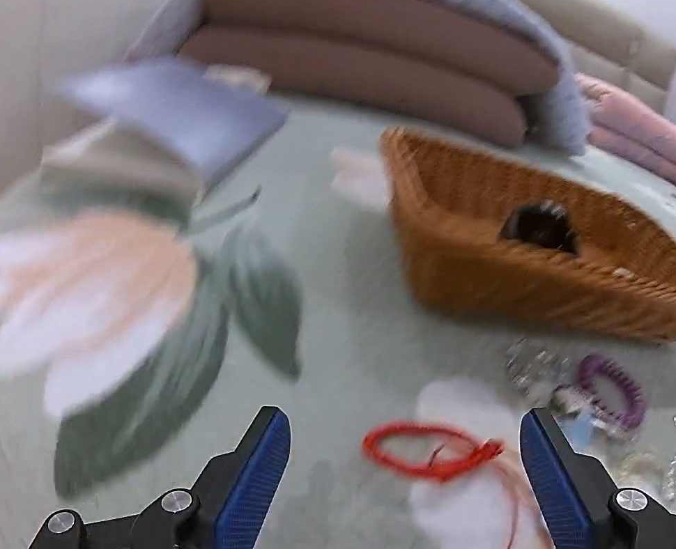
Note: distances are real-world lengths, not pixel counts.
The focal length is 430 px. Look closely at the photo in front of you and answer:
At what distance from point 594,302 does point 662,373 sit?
104 millimetres

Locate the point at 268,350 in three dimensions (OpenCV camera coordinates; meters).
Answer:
(-0.035, 0.037, 0.208)

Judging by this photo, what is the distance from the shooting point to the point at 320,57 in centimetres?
62.7

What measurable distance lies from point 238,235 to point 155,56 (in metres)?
0.548

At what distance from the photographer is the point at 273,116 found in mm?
494

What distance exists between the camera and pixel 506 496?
0.158 metres

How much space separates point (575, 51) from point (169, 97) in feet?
5.983

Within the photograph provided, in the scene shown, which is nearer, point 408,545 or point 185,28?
point 408,545

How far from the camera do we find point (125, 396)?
169mm

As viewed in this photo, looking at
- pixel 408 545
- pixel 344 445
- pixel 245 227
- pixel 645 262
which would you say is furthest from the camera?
pixel 645 262

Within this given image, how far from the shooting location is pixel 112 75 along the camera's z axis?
1.185ft

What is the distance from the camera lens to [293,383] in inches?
7.66

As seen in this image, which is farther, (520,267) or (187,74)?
(187,74)

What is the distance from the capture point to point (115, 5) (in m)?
1.205

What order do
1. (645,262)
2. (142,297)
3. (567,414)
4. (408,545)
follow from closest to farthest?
(408,545) → (567,414) → (142,297) → (645,262)

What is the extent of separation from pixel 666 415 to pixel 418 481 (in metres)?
0.188

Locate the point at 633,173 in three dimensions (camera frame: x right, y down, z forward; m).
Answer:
(0.822, -0.307, 0.990)

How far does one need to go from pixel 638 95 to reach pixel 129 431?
7.316 feet

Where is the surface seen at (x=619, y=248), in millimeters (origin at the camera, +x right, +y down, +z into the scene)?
(284, -31, 370)

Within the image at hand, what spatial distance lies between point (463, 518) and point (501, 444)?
40mm

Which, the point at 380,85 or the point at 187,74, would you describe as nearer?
the point at 187,74

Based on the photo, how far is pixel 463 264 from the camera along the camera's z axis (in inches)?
8.38

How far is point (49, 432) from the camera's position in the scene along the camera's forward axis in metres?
0.143
